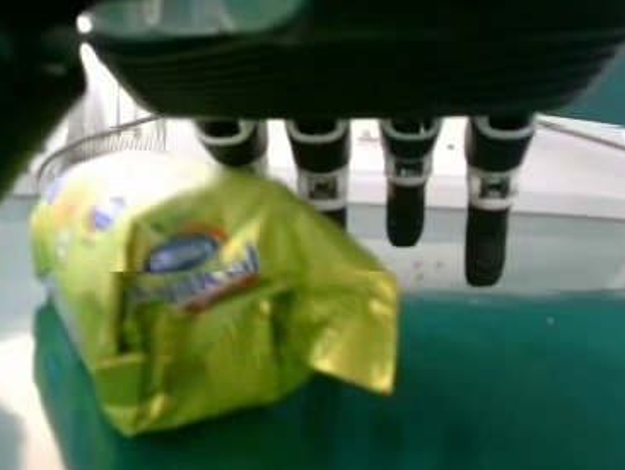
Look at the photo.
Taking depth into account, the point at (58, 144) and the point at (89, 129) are 5.0 cm apart.
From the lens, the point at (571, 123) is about 63.2 cm away.
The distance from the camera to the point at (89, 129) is 59.8 cm.
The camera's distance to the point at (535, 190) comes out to 57.8 cm.
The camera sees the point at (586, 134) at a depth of 61.6 cm.
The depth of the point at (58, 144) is 55.4 cm.
